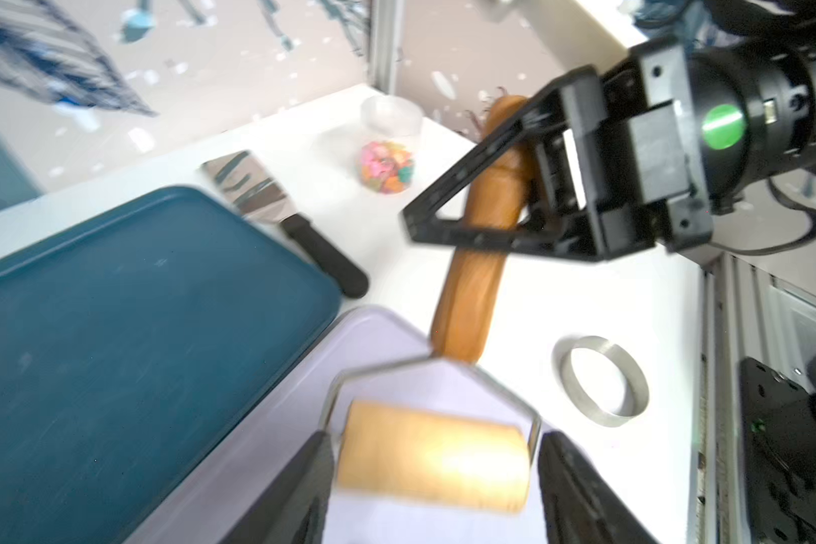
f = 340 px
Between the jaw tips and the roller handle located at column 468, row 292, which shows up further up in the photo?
The roller handle located at column 468, row 292.

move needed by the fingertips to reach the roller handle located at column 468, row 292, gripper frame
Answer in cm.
Right by 1.5 cm, up by 0.3 cm, forward by 6.7 cm.

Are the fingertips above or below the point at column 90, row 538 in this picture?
Above.

